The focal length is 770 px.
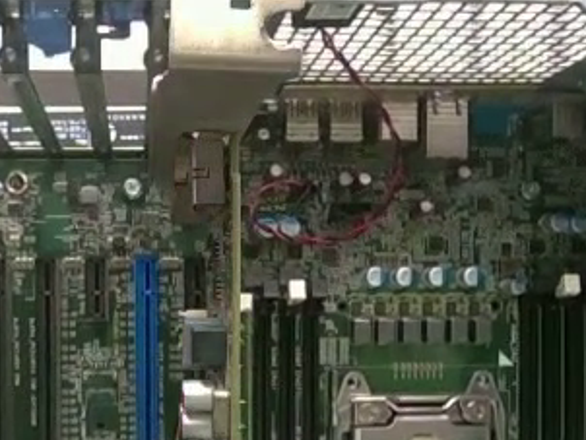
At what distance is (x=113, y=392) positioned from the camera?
0.31m

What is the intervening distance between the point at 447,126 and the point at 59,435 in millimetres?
198

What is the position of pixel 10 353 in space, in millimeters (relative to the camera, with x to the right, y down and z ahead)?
(-116, 54, 298)

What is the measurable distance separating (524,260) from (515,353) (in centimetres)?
4.0

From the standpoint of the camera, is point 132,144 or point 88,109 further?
point 132,144

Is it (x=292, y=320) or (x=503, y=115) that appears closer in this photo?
(x=292, y=320)

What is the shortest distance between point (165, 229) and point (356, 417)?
0.368 feet

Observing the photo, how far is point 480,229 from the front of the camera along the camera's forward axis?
346 millimetres

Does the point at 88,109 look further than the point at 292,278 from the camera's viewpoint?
No

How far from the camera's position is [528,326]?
342 mm

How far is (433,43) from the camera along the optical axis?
26.5cm

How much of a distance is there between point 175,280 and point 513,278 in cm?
14.3

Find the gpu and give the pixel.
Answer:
(206,417)

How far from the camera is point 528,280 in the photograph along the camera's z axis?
346 mm

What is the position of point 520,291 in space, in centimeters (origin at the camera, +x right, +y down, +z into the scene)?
(9.4, 3.1, 33.9)

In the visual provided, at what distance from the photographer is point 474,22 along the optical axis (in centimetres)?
24.9

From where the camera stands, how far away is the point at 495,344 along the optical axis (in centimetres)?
34.1

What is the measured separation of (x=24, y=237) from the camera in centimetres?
30.7
